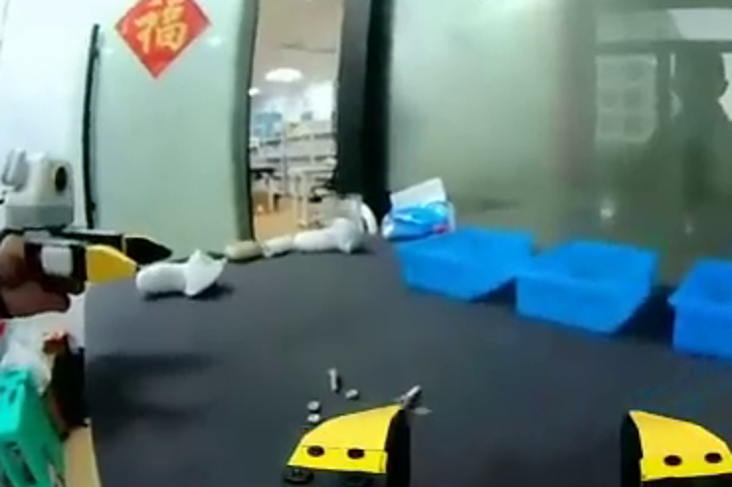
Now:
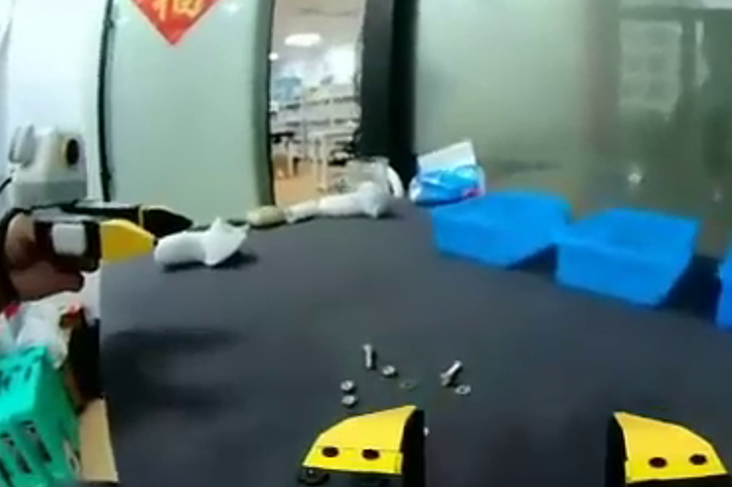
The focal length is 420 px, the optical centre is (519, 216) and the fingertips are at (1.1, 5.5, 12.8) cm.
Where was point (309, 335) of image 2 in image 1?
[283, 362]
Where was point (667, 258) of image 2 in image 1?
[625, 288]
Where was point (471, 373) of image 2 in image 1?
[431, 397]
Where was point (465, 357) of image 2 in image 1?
[425, 381]
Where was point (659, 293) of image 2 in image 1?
[617, 322]
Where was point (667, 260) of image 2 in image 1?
[625, 290]
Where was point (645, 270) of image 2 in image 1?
[604, 300]
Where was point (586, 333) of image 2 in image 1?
[544, 361]
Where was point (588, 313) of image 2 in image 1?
[548, 342]
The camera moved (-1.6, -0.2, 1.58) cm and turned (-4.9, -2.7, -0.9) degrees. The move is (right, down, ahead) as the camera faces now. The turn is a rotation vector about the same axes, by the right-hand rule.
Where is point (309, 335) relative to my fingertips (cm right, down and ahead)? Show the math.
In image 1: (283, 362)
Lens distortion: too large to triangulate
Depth ≈ 29.7 cm
Right of the camera ≈ -16.8 cm
Down from the camera ≈ 9.5 cm
Offset = (right, down, depth) - fingertips = (-16.8, 9.5, 29.7) - (1.1, 5.5, 12.8) = (-17.9, 4.0, 16.9) cm
Between the fingers? no
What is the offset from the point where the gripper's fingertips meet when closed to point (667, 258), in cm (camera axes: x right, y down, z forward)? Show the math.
In image 1: (625, 288)
Lens distortion: too large to triangulate
Depth ≈ 35.7 cm
Right of the camera ≈ 13.2 cm
Down from the camera ≈ 3.7 cm
Offset = (right, down, depth) - fingertips = (13.2, 3.7, 35.7) - (1.1, 5.5, 12.8) = (12.1, -1.8, 22.9) cm
Between the fingers? no
